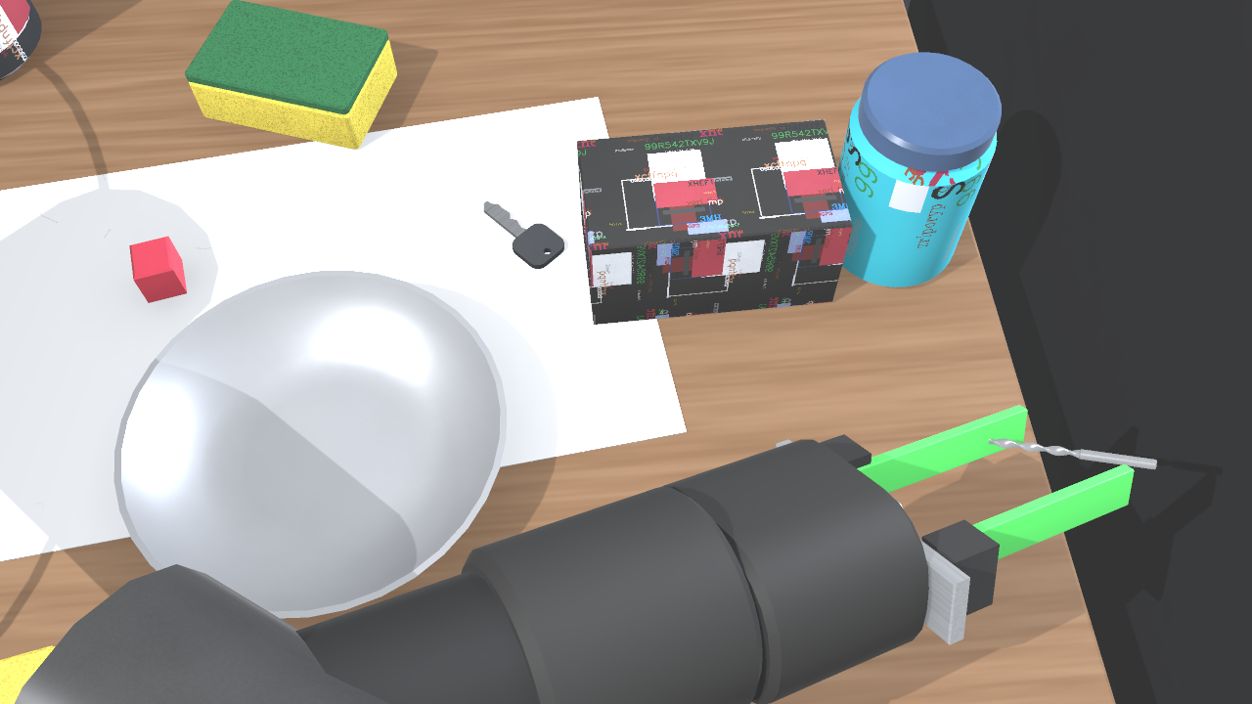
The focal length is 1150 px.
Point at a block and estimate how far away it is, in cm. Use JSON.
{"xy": [157, 269], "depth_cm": 57.0}
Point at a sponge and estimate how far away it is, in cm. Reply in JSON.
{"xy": [293, 73], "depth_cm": 62.3}
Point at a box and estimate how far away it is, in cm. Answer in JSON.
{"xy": [711, 221], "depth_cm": 53.3}
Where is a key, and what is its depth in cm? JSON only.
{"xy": [528, 239], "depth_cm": 60.4}
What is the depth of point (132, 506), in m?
0.498
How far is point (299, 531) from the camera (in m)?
0.519
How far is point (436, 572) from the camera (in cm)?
51.4
